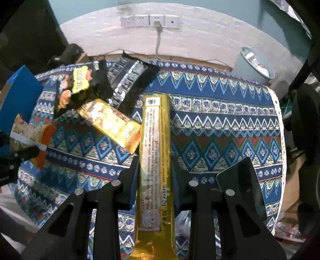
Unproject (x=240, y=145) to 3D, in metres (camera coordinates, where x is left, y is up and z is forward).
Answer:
(-0.151, -0.028, 0.178)

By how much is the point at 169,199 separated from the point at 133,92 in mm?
169

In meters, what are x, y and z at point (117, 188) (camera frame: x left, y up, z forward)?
(0.024, -0.039, 0.072)

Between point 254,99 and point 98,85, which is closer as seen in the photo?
point 98,85

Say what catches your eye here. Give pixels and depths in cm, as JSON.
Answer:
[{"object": "long gold packet", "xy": [154, 150], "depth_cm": 11.8}]

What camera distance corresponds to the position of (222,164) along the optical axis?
17.4cm

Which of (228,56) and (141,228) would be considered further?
(228,56)

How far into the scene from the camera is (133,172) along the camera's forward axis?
0.09m

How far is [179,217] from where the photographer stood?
0.478 feet

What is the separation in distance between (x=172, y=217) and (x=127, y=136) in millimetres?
119

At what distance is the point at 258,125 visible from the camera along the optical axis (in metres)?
0.18

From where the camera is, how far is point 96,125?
0.17 metres

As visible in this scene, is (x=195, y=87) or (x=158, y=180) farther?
(x=195, y=87)

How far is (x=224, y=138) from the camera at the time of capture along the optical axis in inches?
7.34

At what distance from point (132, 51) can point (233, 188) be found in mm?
905

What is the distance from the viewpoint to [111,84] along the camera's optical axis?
0.621 ft

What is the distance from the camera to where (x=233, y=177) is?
155 mm

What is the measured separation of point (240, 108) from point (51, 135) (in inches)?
14.99
